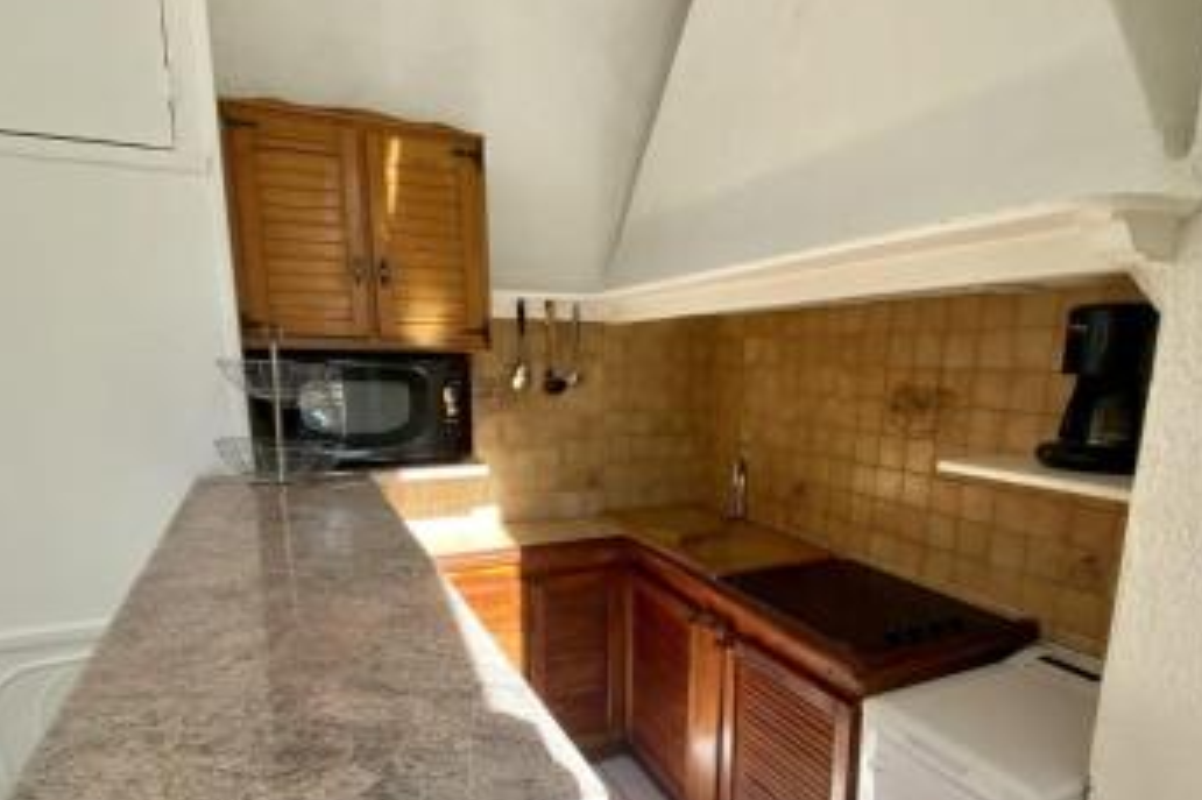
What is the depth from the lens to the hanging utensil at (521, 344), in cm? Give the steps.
Opposite edges: (520, 296), (519, 393)
True size across the view ≈ 33.7 cm
Apparent size = sqrt((520 - 519)^2 + (393 - 296)^2) = 97 px
Focal length ≈ 690 px
Depth = focal length * true size / apparent size = 690 * 33.7 / 97 = 239.7 cm
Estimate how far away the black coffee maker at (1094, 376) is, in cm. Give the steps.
Opposite edges: (1115, 301), (1083, 473)
True size across the view ≈ 30.6 cm
Apparent size = sqrt((1115 - 1083)^2 + (473 - 301)^2) = 175 px
Depth = focal length * true size / apparent size = 690 * 30.6 / 175 = 120.7 cm
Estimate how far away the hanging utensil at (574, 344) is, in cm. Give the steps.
Opposite edges: (574, 301), (574, 388)
True size across the view ≈ 32.2 cm
Apparent size = 388 - 301 = 87 px
Depth = focal length * true size / apparent size = 690 * 32.2 / 87 = 255.4 cm
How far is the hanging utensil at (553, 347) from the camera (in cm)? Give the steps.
Opposite edges: (554, 300), (553, 396)
True size across the view ≈ 34.7 cm
Apparent size = sqrt((554 - 553)^2 + (396 - 300)^2) = 96 px
Depth = focal length * true size / apparent size = 690 * 34.7 / 96 = 249.4 cm
